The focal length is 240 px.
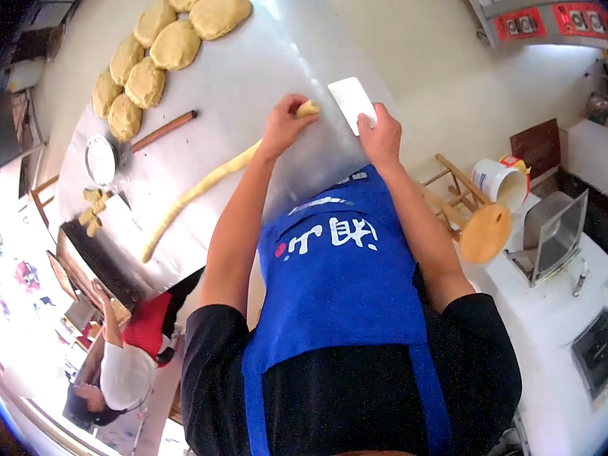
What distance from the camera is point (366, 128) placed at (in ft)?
1.381

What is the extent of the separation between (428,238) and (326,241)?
18.3cm

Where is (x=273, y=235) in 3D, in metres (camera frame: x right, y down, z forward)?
(-0.071, 0.017, 0.539)

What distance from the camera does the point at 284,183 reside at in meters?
0.658

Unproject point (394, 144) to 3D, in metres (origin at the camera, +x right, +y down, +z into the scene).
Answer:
(0.171, -0.159, 0.404)

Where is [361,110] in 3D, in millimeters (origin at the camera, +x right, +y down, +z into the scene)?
(116, -243, 430)

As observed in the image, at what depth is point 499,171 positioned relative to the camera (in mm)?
982

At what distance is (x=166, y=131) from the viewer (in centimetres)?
55.1

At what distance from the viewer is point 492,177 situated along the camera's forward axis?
1016 mm

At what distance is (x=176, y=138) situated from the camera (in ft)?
1.847

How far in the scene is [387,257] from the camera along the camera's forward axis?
354mm

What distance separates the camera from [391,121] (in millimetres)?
387

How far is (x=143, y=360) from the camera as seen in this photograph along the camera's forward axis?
806mm
